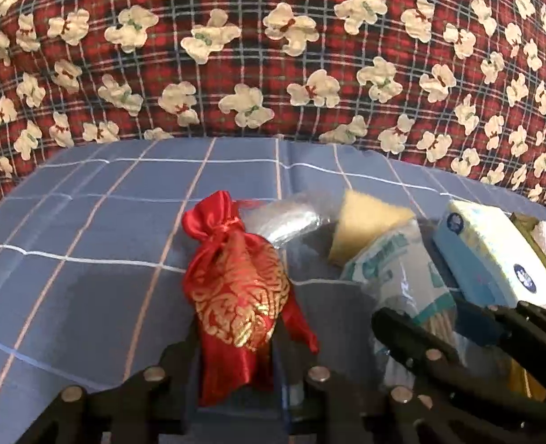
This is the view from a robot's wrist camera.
Input: What distance separates the surface at <448, 112> from the camera? Round it. Say it as you would aloud.
Output: thirty-seven centimetres
Input: Estimate the camera's range to the red pouch @ <236, 287>. Round it. Say it as you would aloud.
Output: ten centimetres
Input: depth from camera for the blue checked sheet @ <56, 260>
Round it. Say it as you would aloud.
Output: seventeen centimetres
Input: please estimate depth for the surface at <281, 56>
Round it. Say it as you would aloud.
Output: thirty-two centimetres
Input: I want to know how far the surface at <159, 200> is from the red pouch @ <236, 287>. Round it. Say it as you would aloud.
Output: eighteen centimetres
Input: Find the depth of the surface at <159, 200>. Round it. Say it as you would aloud.
Output: twenty-five centimetres
Input: Tell me the distance from the viewpoint to the surface at <139, 262>. Round it. Say it as you would aloud.
Output: eighteen centimetres
